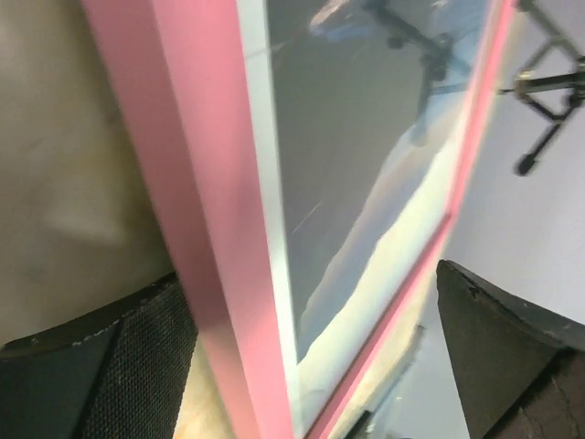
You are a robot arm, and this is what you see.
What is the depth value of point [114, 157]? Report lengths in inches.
4.0
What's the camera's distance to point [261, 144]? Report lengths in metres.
0.134
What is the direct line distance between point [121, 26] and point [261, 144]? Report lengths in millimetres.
62
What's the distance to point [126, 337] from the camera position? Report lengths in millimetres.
92
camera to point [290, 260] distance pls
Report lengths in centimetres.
17.4
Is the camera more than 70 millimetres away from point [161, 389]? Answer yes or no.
yes
